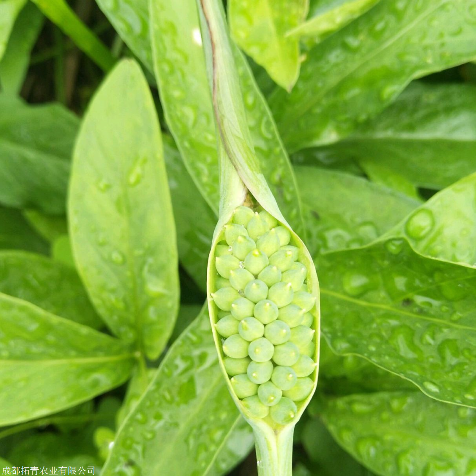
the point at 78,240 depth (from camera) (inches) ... 5
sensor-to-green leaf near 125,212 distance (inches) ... 5
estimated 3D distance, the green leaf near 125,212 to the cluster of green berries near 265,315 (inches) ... 2
